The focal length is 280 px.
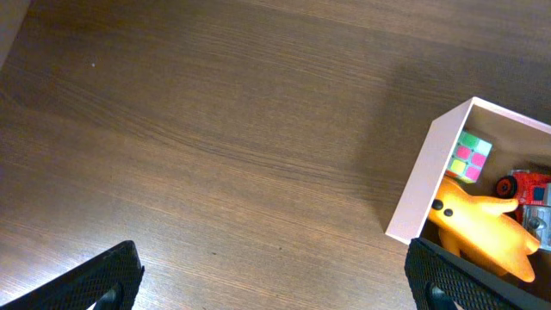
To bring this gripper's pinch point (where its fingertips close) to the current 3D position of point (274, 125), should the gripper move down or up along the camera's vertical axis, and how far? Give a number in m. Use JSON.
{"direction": "up", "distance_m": 0.082}

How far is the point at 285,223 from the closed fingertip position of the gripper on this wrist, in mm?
326

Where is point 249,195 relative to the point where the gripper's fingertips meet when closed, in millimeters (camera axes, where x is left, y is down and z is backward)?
(41, 27, -330)

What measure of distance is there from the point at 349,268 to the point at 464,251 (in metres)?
0.15

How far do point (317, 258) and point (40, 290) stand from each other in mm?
377

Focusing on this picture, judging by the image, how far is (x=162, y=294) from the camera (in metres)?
0.41

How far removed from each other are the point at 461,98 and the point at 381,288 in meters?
0.31

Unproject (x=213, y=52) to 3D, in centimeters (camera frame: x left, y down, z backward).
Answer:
(10.8, -17.6, -47.1)

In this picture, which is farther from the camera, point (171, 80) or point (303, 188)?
point (171, 80)

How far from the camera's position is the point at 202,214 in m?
0.42

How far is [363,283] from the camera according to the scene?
1.287 ft

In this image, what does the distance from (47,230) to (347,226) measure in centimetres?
46.8

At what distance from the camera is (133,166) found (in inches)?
17.57

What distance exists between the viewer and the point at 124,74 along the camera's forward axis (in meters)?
0.48

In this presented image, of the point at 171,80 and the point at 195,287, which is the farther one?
the point at 171,80

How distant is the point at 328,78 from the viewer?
1.472 ft

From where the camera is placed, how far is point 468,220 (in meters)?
0.33

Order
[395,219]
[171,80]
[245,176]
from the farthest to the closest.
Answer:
[171,80] > [245,176] > [395,219]

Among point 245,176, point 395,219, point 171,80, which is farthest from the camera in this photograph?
point 171,80

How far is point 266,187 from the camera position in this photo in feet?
1.40

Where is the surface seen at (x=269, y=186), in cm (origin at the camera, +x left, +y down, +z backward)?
(1.2, 4.6, -42.5)

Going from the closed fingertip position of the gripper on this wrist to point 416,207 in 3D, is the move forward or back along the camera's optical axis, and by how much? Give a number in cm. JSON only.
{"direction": "forward", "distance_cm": 24.3}

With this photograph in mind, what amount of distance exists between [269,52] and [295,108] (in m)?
0.11

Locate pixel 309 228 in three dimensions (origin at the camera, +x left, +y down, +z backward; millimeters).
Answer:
(-47, 107, -411)

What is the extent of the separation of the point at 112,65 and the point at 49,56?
12.2 centimetres

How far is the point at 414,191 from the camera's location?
1.204ft

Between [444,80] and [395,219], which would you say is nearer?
[395,219]
